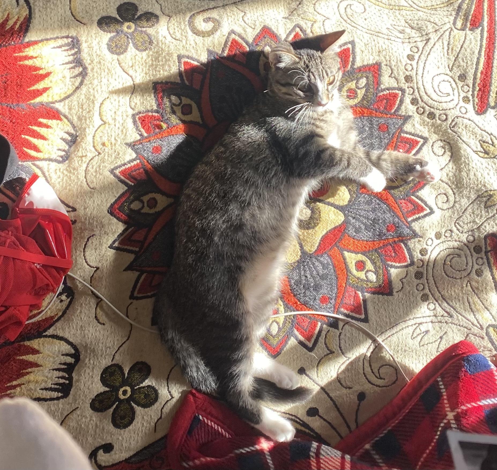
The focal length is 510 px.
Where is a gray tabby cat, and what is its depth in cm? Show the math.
Pixel: (261, 228)
Edge pixels: (204, 392), (327, 34)
Size in the image = sqrt((327 - 204)^2 + (392 - 34)^2) = 379 px
Physical size: about 45.0 cm
Distance = focal length * physical size / size in the image = 510 * 45.0 / 379 = 60.6 cm
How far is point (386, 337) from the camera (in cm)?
63.5
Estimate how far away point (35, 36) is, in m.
0.685
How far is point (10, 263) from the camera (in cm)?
60.2
